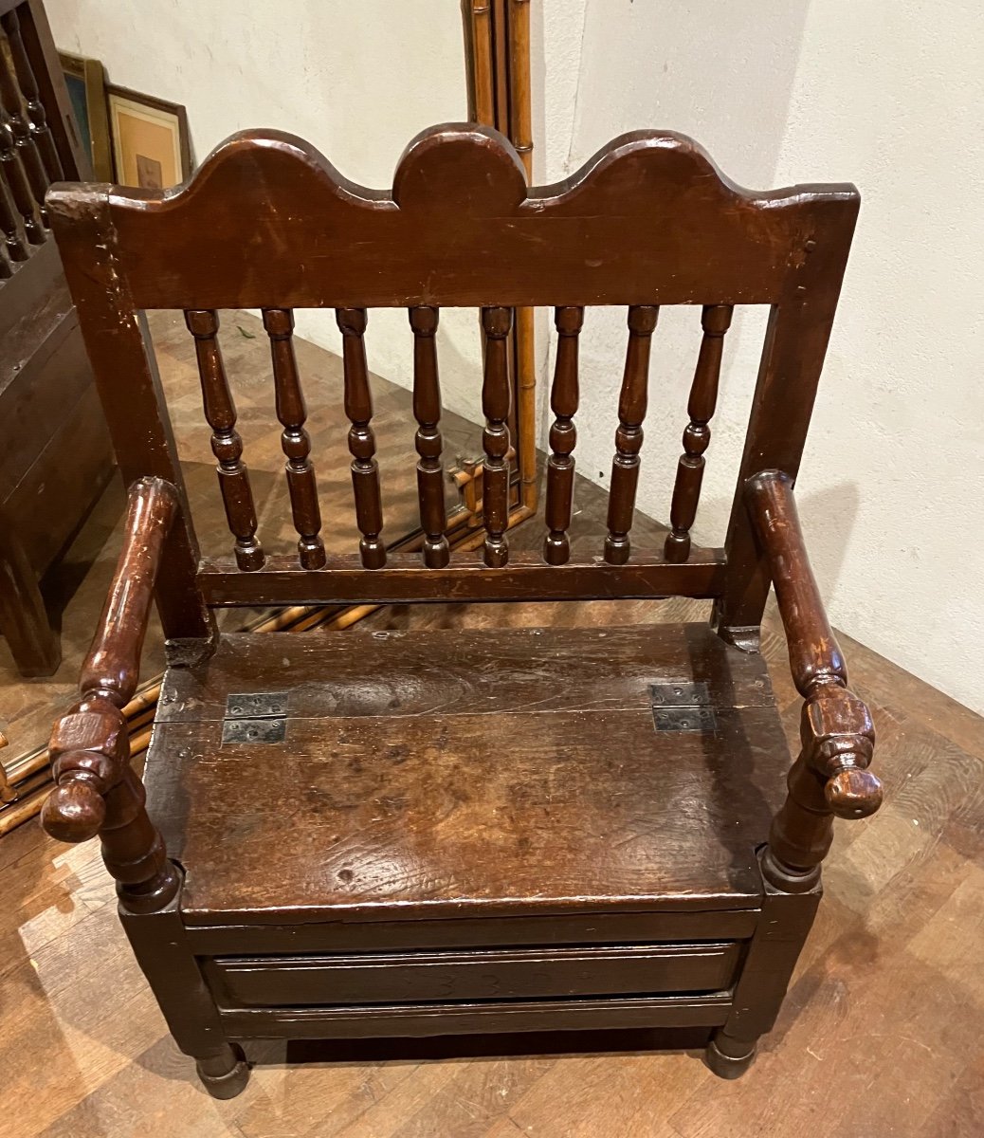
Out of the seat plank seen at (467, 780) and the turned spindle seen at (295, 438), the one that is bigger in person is the seat plank.
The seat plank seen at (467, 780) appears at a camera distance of 6 feet.
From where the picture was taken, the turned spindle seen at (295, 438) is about 5 feet away.
